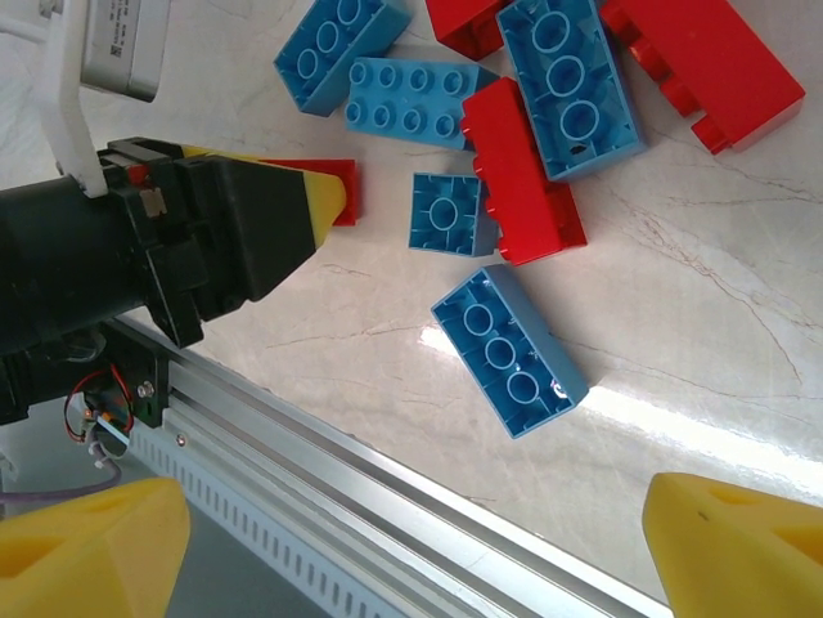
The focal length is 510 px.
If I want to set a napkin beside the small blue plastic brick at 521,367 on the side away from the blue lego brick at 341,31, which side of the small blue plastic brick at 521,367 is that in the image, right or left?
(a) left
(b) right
b
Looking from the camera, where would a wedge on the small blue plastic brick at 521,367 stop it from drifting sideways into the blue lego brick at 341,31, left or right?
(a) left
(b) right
a
